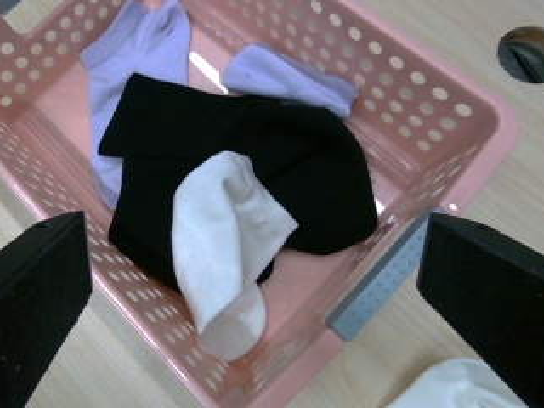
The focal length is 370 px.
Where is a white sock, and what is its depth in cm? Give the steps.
Position in the image: (223, 237)
Edges: (197, 330), (251, 165)
Span in the image = sqrt((251 - 197)**2 + (330 - 165)**2) = 174 px
Physical span ~ 11.0 cm
Distance = focal length * physical span / span in the image = 370 * 11.0 / 174 = 23.4 cm
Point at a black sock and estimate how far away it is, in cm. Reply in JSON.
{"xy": [305, 160], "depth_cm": 26.2}
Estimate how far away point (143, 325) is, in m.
0.178
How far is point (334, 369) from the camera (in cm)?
24.0
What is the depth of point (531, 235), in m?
0.247
